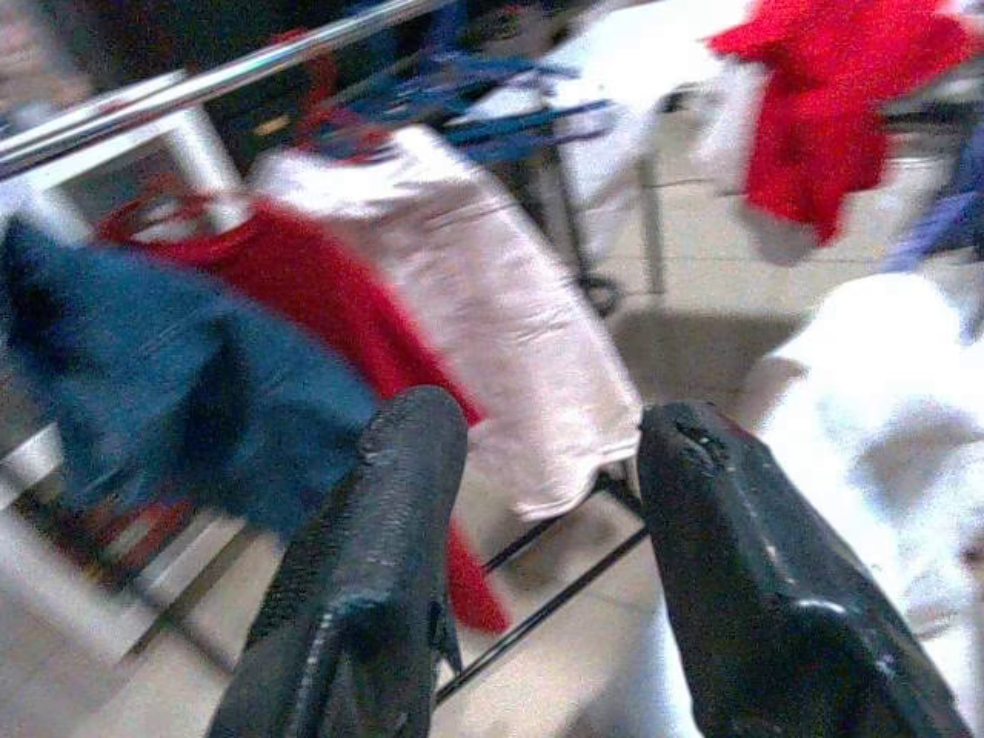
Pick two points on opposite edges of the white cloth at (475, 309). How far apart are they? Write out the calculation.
True size ≈ 42.9 cm
Edges: (362, 165), (598, 466)
Apparent size = √((598 − 362)² + (466 − 165)²) = 382 px
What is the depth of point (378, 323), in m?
0.56
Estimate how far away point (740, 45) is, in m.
0.71
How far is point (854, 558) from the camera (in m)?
0.06
